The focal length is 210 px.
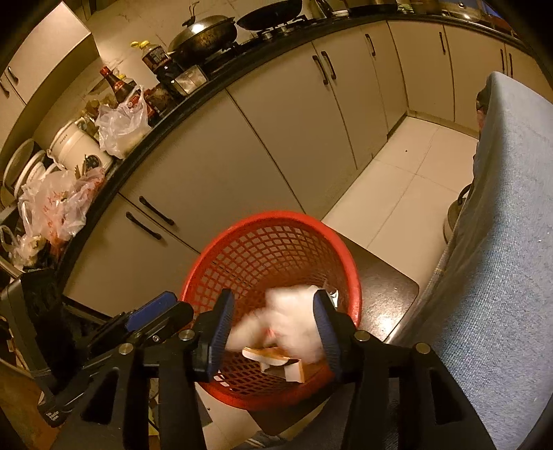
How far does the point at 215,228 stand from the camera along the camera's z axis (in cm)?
66.3

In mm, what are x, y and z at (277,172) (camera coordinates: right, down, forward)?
(14, -227, 704)

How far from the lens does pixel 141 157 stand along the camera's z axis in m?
0.417

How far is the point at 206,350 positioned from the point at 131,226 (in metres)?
0.549

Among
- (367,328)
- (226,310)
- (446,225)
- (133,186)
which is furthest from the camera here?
(446,225)

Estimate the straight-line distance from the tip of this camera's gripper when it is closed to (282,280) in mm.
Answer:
206

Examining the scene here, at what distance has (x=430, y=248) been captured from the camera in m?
0.702

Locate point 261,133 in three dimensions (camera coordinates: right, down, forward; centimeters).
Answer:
(-3.4, -32.1, 59.2)

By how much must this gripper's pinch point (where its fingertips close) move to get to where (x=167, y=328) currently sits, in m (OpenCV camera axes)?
(-0.078, 0.028, 0.002)

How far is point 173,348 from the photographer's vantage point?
7.0cm

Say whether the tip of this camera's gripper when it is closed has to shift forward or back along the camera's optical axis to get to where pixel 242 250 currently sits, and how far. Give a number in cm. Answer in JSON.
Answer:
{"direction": "forward", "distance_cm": 15.6}

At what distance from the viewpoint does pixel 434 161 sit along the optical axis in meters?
0.854

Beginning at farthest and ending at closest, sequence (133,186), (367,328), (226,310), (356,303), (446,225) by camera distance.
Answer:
(446,225)
(133,186)
(367,328)
(356,303)
(226,310)

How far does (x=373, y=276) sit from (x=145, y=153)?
0.554 meters

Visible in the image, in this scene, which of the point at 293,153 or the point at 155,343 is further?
the point at 293,153

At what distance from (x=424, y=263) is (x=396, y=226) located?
0.709ft

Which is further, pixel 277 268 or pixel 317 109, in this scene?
pixel 317 109

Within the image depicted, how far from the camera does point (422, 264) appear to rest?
0.692 metres

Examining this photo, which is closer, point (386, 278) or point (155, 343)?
point (155, 343)

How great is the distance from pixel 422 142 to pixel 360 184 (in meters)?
0.540

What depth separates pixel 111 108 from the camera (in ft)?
1.349

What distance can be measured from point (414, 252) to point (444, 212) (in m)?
0.266

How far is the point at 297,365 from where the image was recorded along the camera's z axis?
0.157 meters

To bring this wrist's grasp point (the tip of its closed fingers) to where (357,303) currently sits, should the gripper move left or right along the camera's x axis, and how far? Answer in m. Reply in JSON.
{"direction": "right", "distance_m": 0.063}

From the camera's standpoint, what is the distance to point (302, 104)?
61.6 centimetres

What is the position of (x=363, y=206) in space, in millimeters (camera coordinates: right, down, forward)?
(433, -156, 949)

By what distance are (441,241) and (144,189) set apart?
1.065 meters
